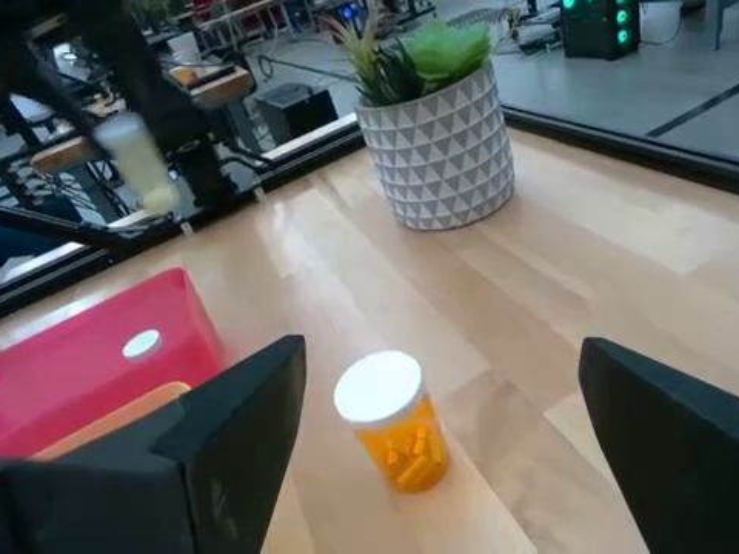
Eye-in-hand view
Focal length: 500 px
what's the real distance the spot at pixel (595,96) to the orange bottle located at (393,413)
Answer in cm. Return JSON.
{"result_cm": 350.0}

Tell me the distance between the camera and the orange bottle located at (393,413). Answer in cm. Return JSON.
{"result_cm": 22.7}

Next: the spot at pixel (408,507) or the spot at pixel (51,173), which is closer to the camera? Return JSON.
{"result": "spot at pixel (408,507)"}

